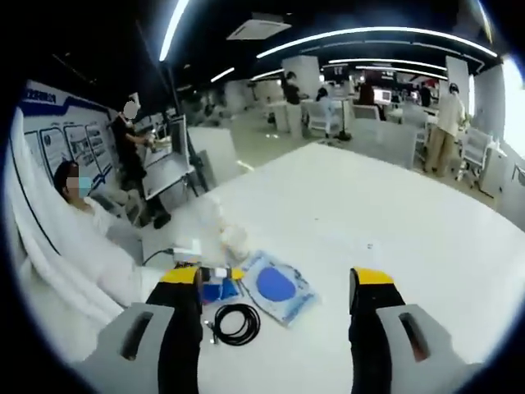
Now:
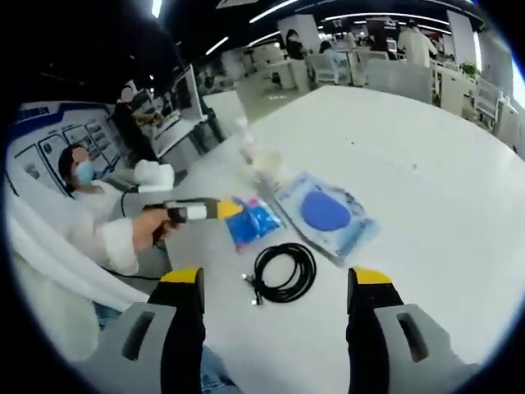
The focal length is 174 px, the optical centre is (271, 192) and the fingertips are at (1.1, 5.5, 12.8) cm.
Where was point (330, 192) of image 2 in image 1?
[282, 268]
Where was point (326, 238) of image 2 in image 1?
[274, 307]
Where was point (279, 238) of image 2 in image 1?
[236, 301]
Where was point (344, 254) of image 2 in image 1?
[288, 320]
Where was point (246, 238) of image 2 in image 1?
[211, 298]
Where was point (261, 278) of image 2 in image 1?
[219, 326]
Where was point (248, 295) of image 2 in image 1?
[208, 335]
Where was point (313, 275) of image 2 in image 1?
[257, 329]
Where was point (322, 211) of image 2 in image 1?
[273, 284]
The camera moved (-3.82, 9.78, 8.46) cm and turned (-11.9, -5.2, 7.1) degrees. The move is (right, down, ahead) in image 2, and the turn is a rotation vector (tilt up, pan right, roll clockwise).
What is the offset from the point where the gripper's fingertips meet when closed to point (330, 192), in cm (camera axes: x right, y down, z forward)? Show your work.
Same point in image 1: (282, 268)
Lens distortion: too large to triangulate
Depth by eye: about 35.8 cm
Right of the camera: about 12.7 cm
Down from the camera: about 0.1 cm
Offset = (right, down, depth) - fingertips = (12.7, 0.1, 35.8) - (1.1, 5.5, 12.8) = (11.6, -5.4, 23.0) cm
If I closed now, would that point be between the fingertips? no
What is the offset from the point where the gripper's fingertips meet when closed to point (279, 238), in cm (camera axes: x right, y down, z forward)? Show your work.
Same point in image 1: (236, 301)
Lens distortion: too large to triangulate
Depth by eye: about 33.2 cm
Right of the camera: about 1.5 cm
Down from the camera: about 9.1 cm
Offset = (right, down, depth) - fingertips = (1.5, 9.1, 33.2) - (1.1, 5.5, 12.8) = (0.4, 3.6, 20.4) cm
If I closed now, would that point be between the fingertips? no
